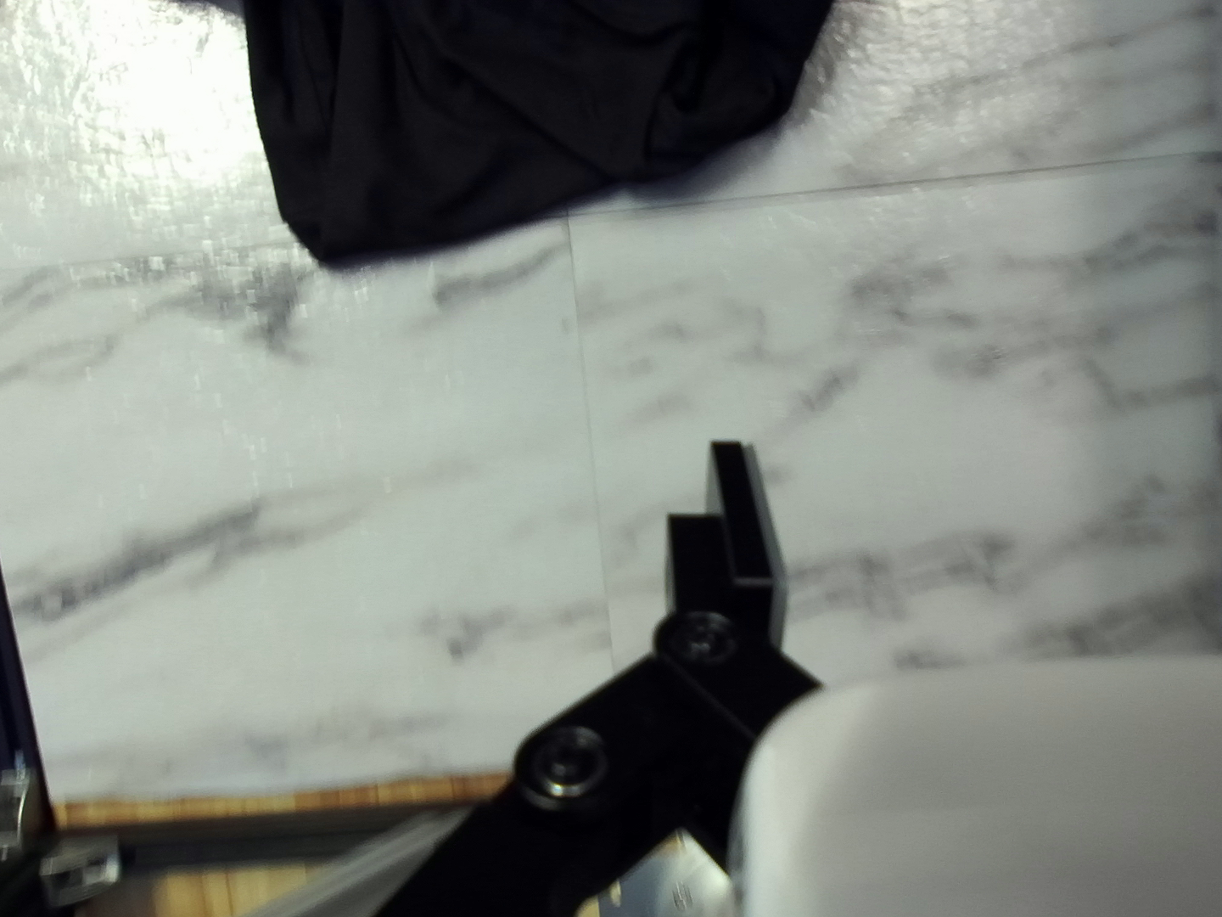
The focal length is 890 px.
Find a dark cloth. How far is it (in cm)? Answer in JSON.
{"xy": [456, 113], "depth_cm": 40.9}
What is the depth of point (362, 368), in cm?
43.8
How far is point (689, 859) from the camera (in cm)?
45.9
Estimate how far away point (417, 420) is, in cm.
44.1
